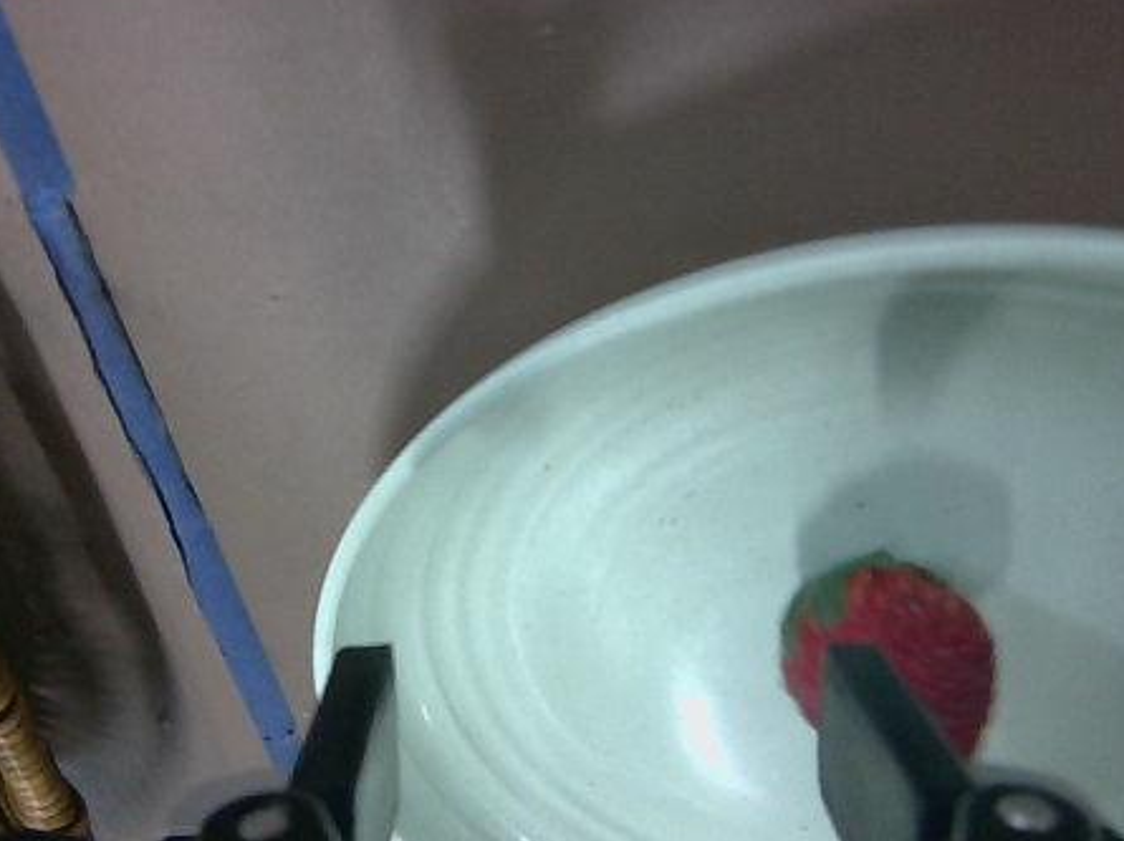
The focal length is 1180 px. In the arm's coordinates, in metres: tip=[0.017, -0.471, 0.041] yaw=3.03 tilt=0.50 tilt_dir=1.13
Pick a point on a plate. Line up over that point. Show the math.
Plate: at (556, 566)
Going straight down, the gripper lands at: (641, 512)
Offset right in the image ≈ -0.013 m
Offset up in the image ≈ -0.015 m
Image right, in the arm's axes = (cos(yaw), sin(yaw)) = (cos(3.03), sin(3.03)) = (-0.994, 0.111)
Image up, in the arm's axes = (-sin(yaw), cos(yaw)) = (-0.111, -0.994)
Move = offset right · image right + offset up · image up = -0.013 · (-0.994, 0.111) + (-0.015) · (-0.111, -0.994) = (0.015, 0.013) m
Target = tip + move = (0.017, -0.471) + (0.015, 0.013) = (0.032, -0.458) m
Length of the move = √(0.015² + 0.013²) = 0.01985 m
Lined up to begin with (within 0.02 m)? 0.01985 < 0.02, so yes
